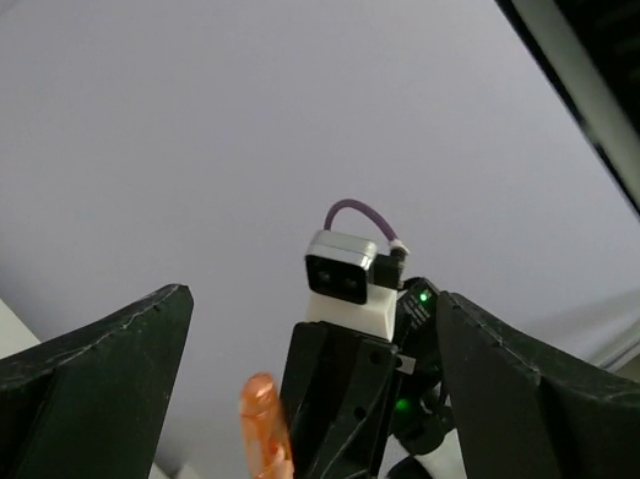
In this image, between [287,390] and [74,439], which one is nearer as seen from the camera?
[74,439]

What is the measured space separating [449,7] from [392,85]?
0.478 ft

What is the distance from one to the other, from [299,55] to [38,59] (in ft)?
1.268

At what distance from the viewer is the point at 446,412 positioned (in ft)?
1.375

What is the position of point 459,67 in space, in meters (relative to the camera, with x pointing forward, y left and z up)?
(0.751, -0.218, 0.269)

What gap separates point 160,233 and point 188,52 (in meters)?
0.279

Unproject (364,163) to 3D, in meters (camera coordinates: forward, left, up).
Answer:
(0.762, -0.071, 0.120)

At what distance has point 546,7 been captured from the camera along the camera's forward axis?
2.426 m

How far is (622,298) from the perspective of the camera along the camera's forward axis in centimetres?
81.6

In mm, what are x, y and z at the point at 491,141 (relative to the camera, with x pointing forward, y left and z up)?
(768, -275, 157)

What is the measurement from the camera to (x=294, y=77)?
74.1 cm

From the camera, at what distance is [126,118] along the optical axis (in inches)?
28.98

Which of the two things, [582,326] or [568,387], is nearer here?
[568,387]

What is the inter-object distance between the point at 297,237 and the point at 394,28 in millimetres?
355

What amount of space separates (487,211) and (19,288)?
75.6 cm

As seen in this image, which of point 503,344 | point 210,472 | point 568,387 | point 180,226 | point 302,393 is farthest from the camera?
point 210,472

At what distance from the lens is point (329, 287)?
308mm

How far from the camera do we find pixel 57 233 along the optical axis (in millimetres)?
752

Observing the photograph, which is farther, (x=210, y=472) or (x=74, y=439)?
(x=210, y=472)

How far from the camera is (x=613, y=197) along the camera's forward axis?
0.792 meters

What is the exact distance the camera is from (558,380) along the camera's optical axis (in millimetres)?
77

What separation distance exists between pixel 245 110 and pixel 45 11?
12.59 inches

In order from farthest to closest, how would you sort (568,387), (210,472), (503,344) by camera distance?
1. (210,472)
2. (503,344)
3. (568,387)
